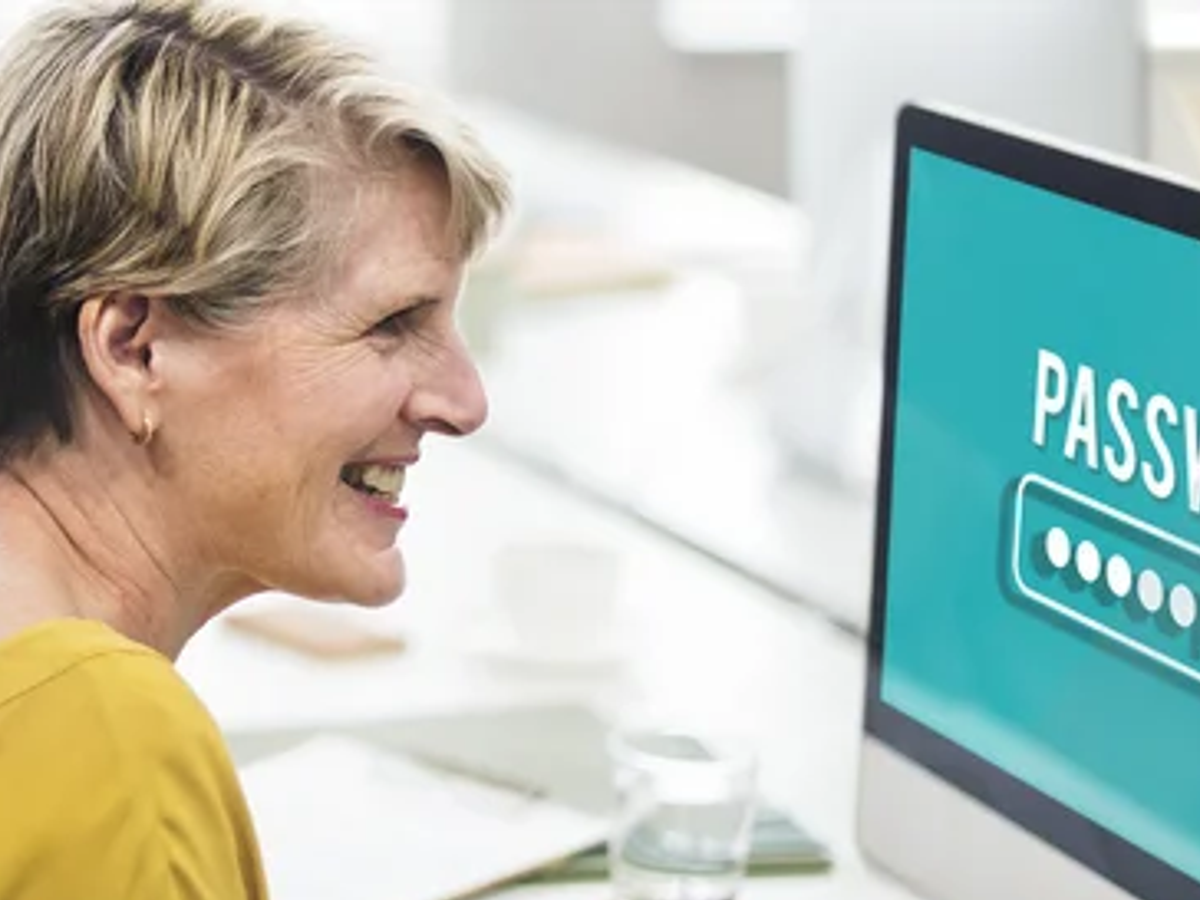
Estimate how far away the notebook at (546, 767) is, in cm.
272.5
